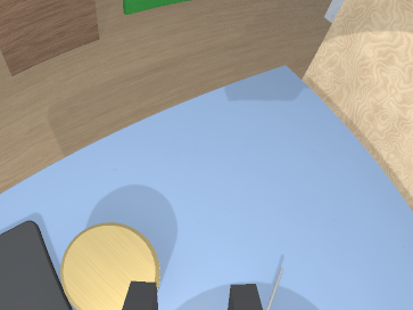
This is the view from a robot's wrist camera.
Which of these is closer to the viewer: the can @ (x=106, y=269) or the point at (x=372, y=235)?
Answer:
the can @ (x=106, y=269)
I need to know which is nearer the camera, the point at (x=60, y=115) or the point at (x=168, y=49).
Answer:
the point at (x=60, y=115)
From the point at (x=168, y=49), how far is the can @ (x=106, y=269)? Give it in cm. Round it. Say it as you would aloud.
Answer:
one hundred thirty-six centimetres
Compute the depth of the phone @ (x=29, y=300) in camera coordinates. Give it in cm. Round it. Say it as you would aloud.
Answer:
nineteen centimetres
